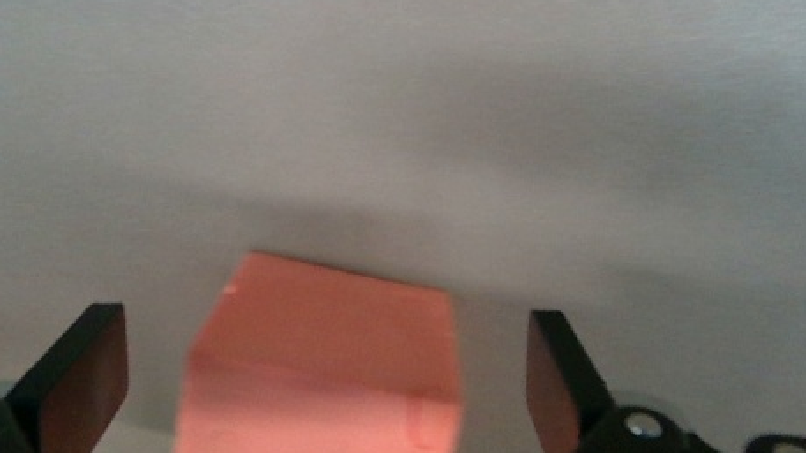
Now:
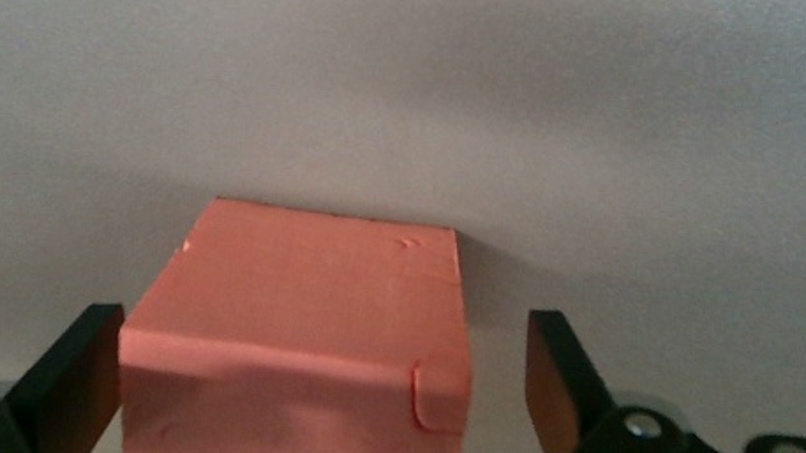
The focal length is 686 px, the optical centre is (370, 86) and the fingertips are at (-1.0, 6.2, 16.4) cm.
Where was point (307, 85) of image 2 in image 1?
[335, 149]
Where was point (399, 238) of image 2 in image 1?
[405, 295]
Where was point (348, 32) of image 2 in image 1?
[372, 102]
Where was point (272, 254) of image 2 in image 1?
[299, 300]
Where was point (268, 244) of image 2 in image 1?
[297, 291]
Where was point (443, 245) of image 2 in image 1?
[443, 303]
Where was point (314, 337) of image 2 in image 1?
[331, 366]
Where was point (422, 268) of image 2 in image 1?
[424, 319]
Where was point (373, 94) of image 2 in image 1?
[393, 157]
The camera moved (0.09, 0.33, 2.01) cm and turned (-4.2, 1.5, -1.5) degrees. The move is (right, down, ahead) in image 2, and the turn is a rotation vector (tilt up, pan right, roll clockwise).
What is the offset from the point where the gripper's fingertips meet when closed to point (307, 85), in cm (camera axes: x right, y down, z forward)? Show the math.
Same point in image 1: (335, 149)
Lens distortion: small, but the point shifts too little to triangulate reliably
Estimated depth ≈ 16.6 cm
Right of the camera = (x − centre x) × depth ÷ focal length = (307 − 370) × 16.6 ÷ 686 = -1.5 cm
Down from the camera = (y − centre y) × depth ÷ focal length = (85 − 86) × 16.6 ÷ 686 = 0.0 cm
From the fingertips = (right, down, depth) − fingertips = (-1.5, 0.0, 16.6) − (-1.0, 6.2, 16.4) = (-0.5, -6.2, 0.2) cm
Between the fingers? no
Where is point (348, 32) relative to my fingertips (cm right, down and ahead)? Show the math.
Same point in image 1: (372, 102)
Lens distortion: small
Corrected for the turn = (372, 102) rotated by (4.2, -1.5, 1.5) degrees = (354, 51)
Shift in y = 51 − 32 = 19 px
Pixels from centre = 51 − 86 = -35 px
Depth = (focal length × move down − pixels from centre × move ahead) ÷ shift = (686 × 0.33 − (-35) × 2.01) ÷ 19 = (226.38 − (-70.35)) ÷ 19 = 296.73 ÷ 19 = 15.6 cm
Right of the camera = (x − centre x) × depth ÷ focal length = (348 − 370) × 15.6 ÷ 686 = -0.5 cm
Down from the camera = (y − centre y) × depth ÷ focal length = (32 − 86) × 15.6 ÷ 686 = -1.2 cm
From the fingertips = (right, down, depth) − fingertips = (-0.5, -1.2, 15.6) − (-1.0, 6.2, 16.4) = (0.5, -7.4, -0.8) cm
Between the fingers? no
